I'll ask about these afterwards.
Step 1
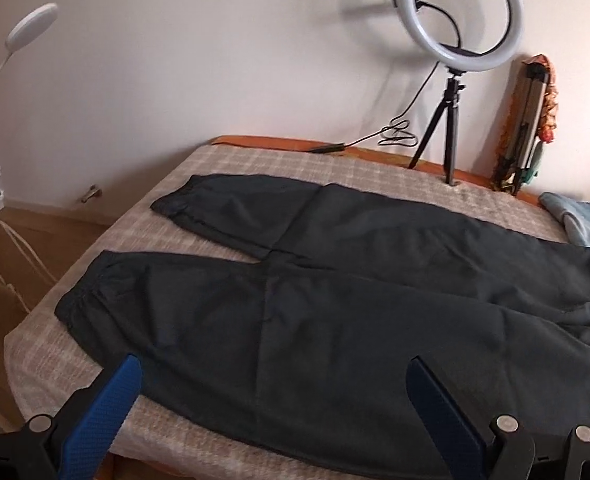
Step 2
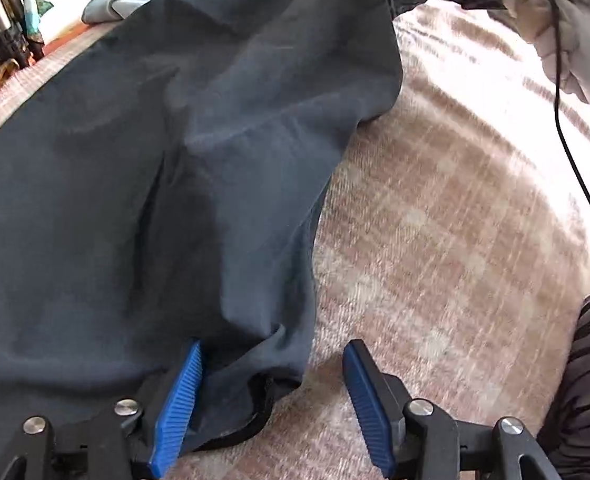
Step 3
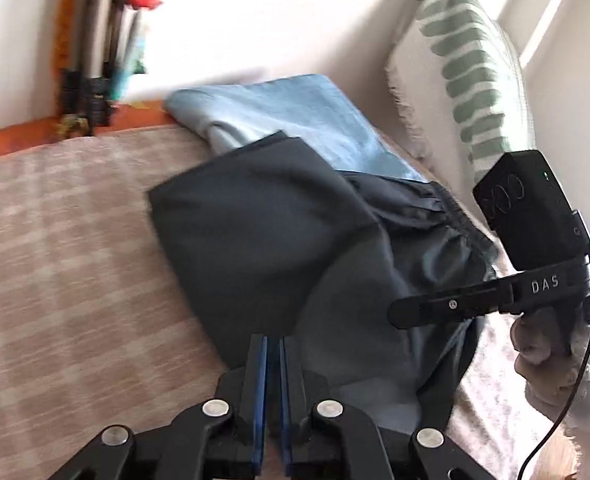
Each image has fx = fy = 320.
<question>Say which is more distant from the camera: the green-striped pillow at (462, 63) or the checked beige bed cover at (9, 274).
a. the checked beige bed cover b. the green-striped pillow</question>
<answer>b</answer>
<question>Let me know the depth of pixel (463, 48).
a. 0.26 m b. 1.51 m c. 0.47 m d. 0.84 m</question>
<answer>c</answer>
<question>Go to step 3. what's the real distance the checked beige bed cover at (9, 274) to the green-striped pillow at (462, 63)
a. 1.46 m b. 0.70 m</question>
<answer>b</answer>
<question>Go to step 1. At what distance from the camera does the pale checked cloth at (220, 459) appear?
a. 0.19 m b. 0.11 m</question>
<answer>a</answer>
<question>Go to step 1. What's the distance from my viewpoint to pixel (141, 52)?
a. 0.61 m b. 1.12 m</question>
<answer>a</answer>
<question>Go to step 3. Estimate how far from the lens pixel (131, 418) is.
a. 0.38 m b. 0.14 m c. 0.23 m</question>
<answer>b</answer>
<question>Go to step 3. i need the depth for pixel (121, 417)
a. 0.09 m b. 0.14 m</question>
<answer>b</answer>
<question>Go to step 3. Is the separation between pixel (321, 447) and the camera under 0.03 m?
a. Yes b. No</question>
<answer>b</answer>
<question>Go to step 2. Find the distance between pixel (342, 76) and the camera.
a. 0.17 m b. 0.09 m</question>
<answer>a</answer>
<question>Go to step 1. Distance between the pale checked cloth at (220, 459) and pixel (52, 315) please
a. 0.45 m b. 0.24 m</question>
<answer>b</answer>
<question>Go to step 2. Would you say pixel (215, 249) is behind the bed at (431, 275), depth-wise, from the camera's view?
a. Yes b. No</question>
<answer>b</answer>
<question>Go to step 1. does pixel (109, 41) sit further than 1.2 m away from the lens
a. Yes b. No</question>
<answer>b</answer>
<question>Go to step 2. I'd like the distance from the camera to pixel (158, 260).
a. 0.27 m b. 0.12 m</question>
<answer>b</answer>
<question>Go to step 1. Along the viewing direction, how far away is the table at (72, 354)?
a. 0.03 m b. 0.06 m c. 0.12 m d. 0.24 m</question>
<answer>d</answer>
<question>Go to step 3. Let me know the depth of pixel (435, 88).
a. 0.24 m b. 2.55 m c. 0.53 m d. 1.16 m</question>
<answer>c</answer>
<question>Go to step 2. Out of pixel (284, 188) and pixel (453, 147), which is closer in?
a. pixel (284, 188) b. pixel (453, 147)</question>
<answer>a</answer>
